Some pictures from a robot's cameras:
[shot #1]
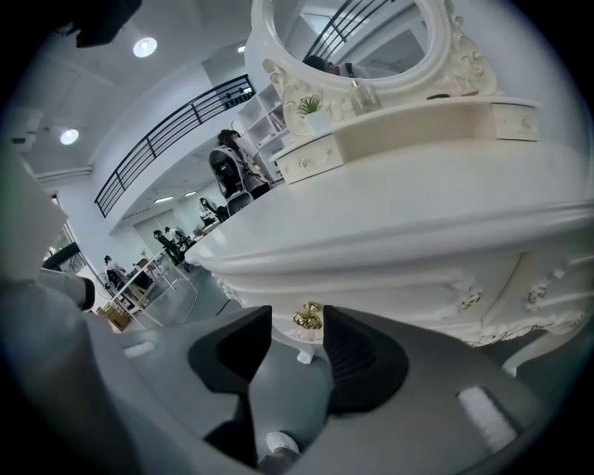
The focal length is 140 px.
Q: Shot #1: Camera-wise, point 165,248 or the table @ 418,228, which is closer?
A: the table @ 418,228
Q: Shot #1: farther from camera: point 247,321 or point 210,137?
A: point 210,137
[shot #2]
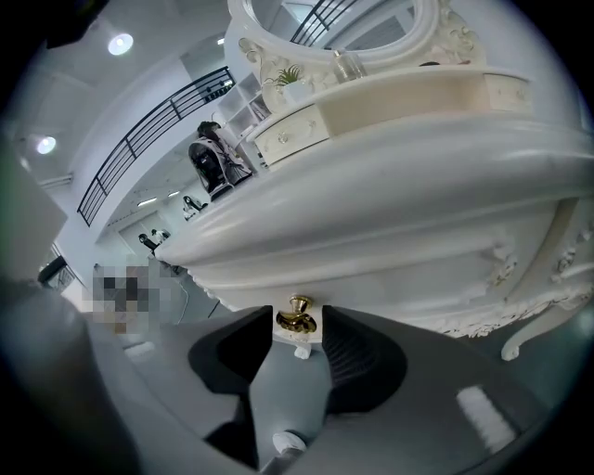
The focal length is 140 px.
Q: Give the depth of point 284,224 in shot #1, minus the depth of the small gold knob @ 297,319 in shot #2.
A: 4.3 cm
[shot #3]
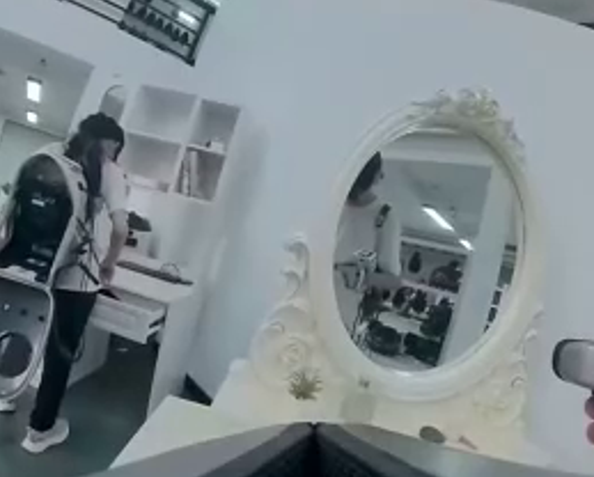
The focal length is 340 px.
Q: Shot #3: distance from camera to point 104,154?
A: 128.5 cm
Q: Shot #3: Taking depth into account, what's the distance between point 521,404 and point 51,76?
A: 476.4 cm
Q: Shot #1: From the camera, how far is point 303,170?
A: 33.5 cm
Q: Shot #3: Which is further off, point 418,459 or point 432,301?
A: point 432,301
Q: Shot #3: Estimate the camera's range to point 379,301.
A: 75.7 cm
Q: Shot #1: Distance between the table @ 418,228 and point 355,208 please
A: 5.3 cm
